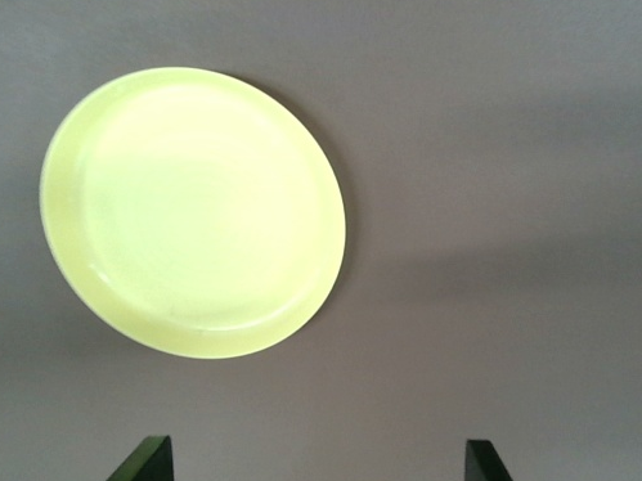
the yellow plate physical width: 18.3 cm
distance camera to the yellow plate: 31.3 cm
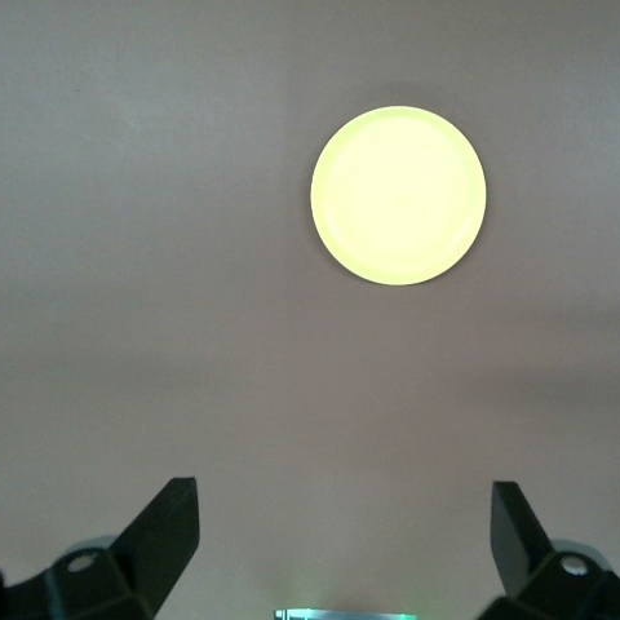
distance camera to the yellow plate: 53.6 cm
